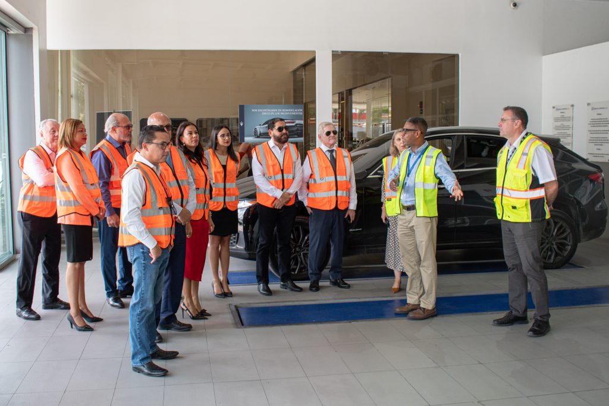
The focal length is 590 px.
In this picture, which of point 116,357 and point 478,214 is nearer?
point 116,357

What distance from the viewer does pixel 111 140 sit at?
18.2ft

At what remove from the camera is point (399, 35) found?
9.43 m

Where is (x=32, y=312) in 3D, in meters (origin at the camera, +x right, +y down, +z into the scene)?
(-2.43, 0.98, 5.27)

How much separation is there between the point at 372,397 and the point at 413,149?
246 cm

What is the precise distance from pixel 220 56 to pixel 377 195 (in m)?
3.86

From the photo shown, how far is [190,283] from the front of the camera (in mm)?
5258

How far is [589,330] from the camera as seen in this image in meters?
4.98

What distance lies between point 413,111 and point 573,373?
6240 mm

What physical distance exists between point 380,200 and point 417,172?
1455mm

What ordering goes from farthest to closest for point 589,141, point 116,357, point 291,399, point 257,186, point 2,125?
point 589,141 → point 2,125 → point 257,186 → point 116,357 → point 291,399

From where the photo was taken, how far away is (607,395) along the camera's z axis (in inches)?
146

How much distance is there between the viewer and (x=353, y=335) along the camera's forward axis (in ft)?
16.0

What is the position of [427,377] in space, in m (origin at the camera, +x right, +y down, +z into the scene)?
(0.84, 1.18, 4.00)

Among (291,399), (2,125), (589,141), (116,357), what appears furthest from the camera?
(589,141)

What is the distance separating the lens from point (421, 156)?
17.3 ft

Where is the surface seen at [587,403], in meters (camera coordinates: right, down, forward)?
(1.72, 1.22, 3.60)

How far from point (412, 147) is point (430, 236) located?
82 centimetres

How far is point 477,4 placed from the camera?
9742 millimetres

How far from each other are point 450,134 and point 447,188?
196 centimetres

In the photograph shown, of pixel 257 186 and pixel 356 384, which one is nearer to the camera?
pixel 356 384

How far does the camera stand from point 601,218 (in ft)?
23.7

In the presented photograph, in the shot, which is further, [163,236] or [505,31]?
[505,31]
